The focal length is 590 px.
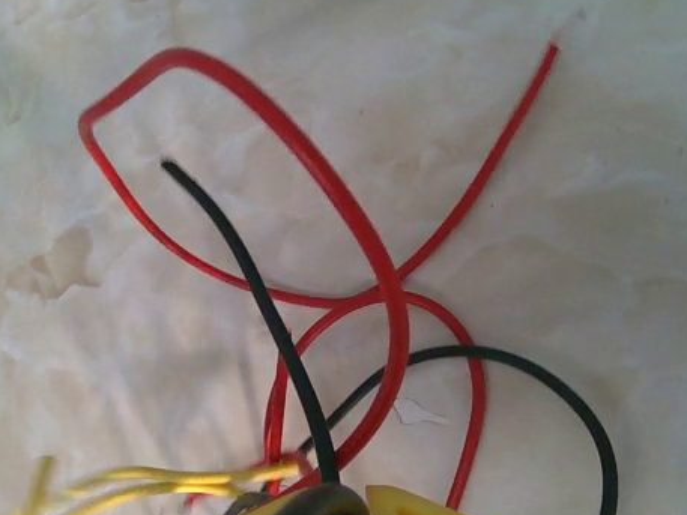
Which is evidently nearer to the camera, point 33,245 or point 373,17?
point 373,17

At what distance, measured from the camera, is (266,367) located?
18.5 centimetres

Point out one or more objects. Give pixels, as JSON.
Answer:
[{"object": "black cable", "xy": [245, 263]}, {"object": "red cable", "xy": [348, 206]}, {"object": "yellow cable", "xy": [155, 485]}]

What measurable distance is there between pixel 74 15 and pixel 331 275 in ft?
0.552

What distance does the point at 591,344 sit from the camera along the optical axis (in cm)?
14.0

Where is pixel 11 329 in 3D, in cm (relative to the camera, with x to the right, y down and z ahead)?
(-14.6, 3.2, 25.5)

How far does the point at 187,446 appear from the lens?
199 mm

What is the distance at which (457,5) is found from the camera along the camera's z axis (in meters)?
0.165

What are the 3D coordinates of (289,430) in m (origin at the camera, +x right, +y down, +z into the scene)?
(-0.017, 0.053, 0.179)

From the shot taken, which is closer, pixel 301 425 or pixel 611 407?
pixel 611 407

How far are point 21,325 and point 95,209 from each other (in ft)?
0.218

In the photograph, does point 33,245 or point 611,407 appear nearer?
point 611,407

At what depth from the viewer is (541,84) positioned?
152 mm

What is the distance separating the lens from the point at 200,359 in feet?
0.653

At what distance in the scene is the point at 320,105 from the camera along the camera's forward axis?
18.4 cm

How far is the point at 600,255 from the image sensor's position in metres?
0.141

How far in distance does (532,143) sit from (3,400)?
0.241 meters

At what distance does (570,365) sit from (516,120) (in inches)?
2.48
